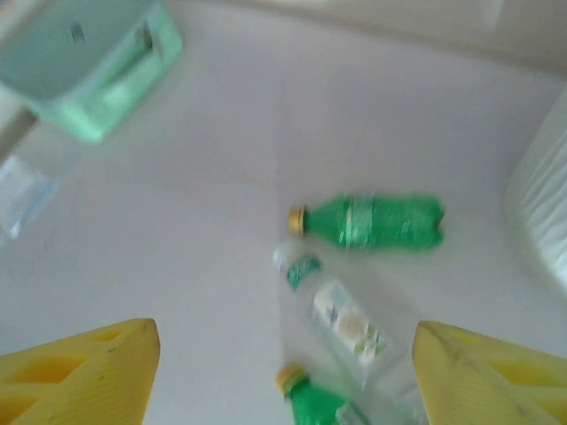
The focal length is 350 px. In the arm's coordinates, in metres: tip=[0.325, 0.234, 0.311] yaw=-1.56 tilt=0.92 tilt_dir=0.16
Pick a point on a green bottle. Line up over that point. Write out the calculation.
Green bottle: pixel (353, 221)
Spot straight below the gripper: (337, 367)
Gap right in the picture ≈ 0.025 m
Gap up in the picture ≈ 0.134 m
Picture right, in the arm's axes = (cos(yaw), sin(yaw)) = (cos(-1.56), sin(-1.56)) = (0.011, -1.000)
Picture up, in the arm's axes = (-sin(yaw), cos(yaw)) = (1.000, 0.011)
Move = gap right * picture right + gap up * picture up = 0.025 * (0.011, -1.000) + 0.134 * (1.000, 0.011) = (0.134, -0.024) m
Goal = tip + move = (0.325, 0.234) + (0.134, -0.024) = (0.459, 0.210) m
Distance to move = sqrt(0.134^2 + (-0.024)^2) = 0.136 m
Lined up already (within 0.02 m)? 0.136 >= 0.02, so no
